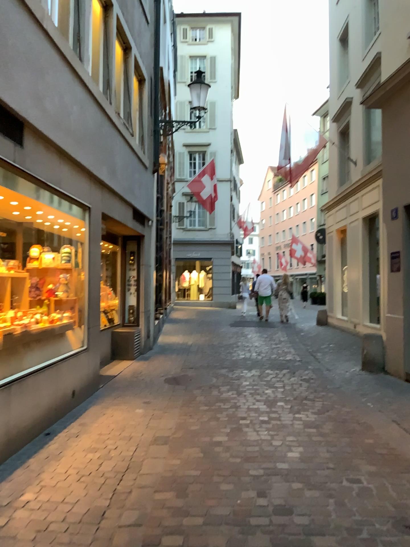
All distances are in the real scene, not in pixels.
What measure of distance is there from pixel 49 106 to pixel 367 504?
12.6 feet

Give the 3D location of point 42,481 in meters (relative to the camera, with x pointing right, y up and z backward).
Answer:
(-1.07, -1.41, -3.02)

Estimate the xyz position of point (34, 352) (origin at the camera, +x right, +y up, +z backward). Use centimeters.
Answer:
(-150, -75, -403)

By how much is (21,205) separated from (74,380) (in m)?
1.94

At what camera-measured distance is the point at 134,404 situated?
16.2ft

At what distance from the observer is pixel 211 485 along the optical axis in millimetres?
2996

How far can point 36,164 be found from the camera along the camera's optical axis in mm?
3789

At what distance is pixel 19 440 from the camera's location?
142 inches

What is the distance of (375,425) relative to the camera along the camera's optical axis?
14.1ft

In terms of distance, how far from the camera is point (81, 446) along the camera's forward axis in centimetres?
364

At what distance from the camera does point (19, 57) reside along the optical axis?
11.2 feet

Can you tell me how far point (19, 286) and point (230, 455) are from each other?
2531mm

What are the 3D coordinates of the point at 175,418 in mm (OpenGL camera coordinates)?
(-281, -1461, -4422)

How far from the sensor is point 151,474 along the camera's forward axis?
3.17 m

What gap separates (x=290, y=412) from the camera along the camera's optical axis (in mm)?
4613

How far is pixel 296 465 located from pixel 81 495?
1505 millimetres
